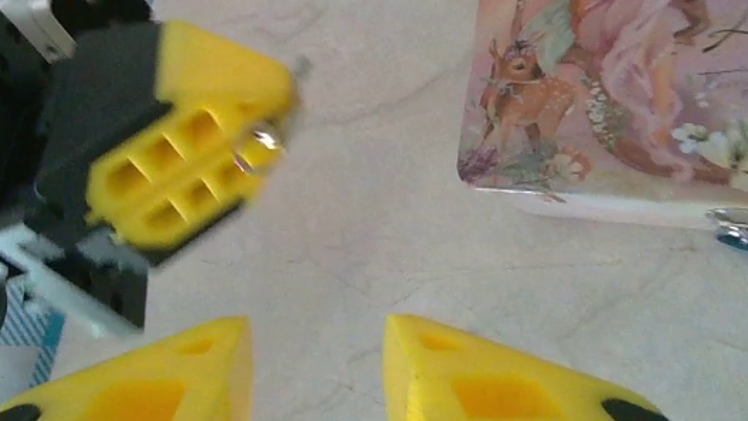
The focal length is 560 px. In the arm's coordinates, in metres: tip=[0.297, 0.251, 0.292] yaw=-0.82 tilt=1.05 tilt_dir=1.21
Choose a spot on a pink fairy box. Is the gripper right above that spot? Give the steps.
Pink fairy box: at (625, 63)
Spot straight below the gripper: (645, 371)
Offset right in the image ≈ 0.038 m (as if seen from straight overhead; perspective puts the point's pixel left of the landing spot)
Offset up in the image ≈ 0.131 m
Image right, in the arm's axes = (cos(yaw), sin(yaw)) = (cos(-0.82), sin(-0.82)) = (0.682, -0.731)
Image up, in the arm's axes = (-sin(yaw), cos(yaw)) = (0.731, 0.682)
Move = offset right * image right + offset up * image up = 0.038 * (0.682, -0.731) + 0.131 * (0.731, 0.682) = (0.122, 0.062) m
Goal = tip + move = (0.297, 0.251) + (0.122, 0.062) = (0.419, 0.313) m
Distance to move = sqrt(0.122^2 + 0.062^2) = 0.137 m
Lined up (within 0.02 m)? 0.137 >= 0.02, so no
